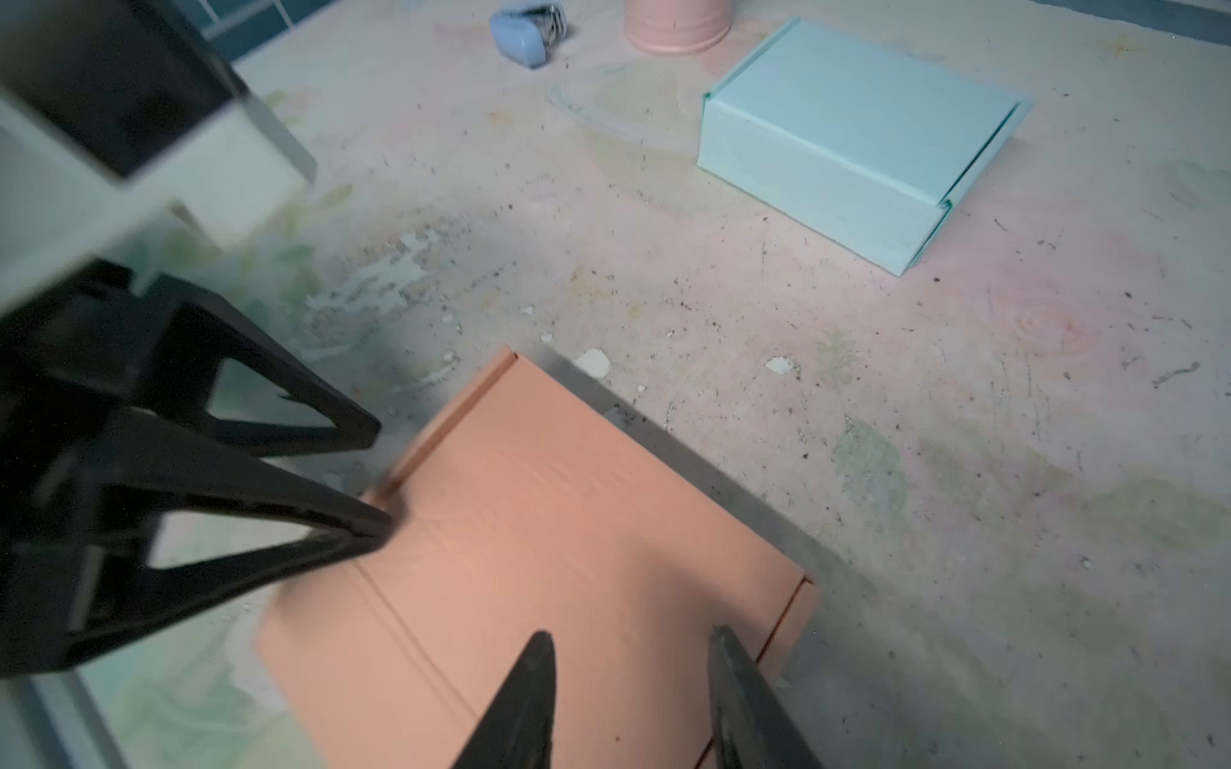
the box near 848,132 measured width: 15 cm
the lid near 887,110 depth (from camera): 25 cm
